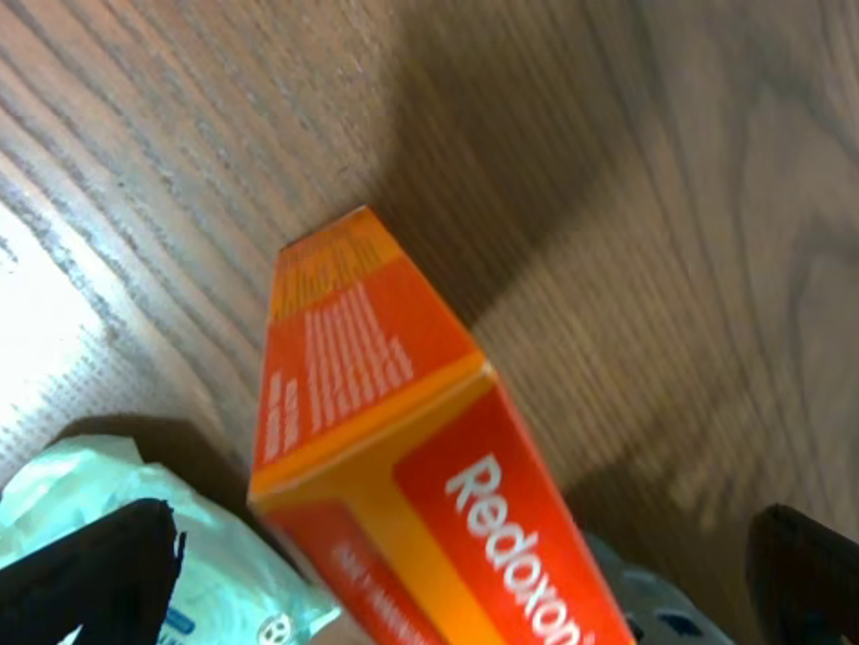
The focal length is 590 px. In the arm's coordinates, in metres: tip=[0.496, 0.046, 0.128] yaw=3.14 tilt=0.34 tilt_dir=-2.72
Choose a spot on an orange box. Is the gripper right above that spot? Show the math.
Orange box: at (406, 495)
Spot straight below the gripper: (455, 535)
Offset right in the picture: about -0.010 m
Offset up in the picture: about 0.014 m
Picture right, in the arm's axes = (cos(yaw), sin(yaw)) = (cos(3.14), sin(3.14)) = (-1.000, 0.002)
Picture up, in the arm's axes = (-sin(yaw), cos(yaw)) = (-0.002, -1.000)
Move = offset right * picture right + offset up * picture up = -0.010 * (-1.000, 0.002) + 0.014 * (-0.002, -1.000) = (0.010, -0.014) m
Goal = tip + move = (0.496, 0.046) + (0.010, -0.014) = (0.506, 0.032) m
Distance to move = sqrt(0.010^2 + (-0.014)^2) = 0.017 m
Lined up (within 0.02 m)? 0.017 < 0.02, so yes
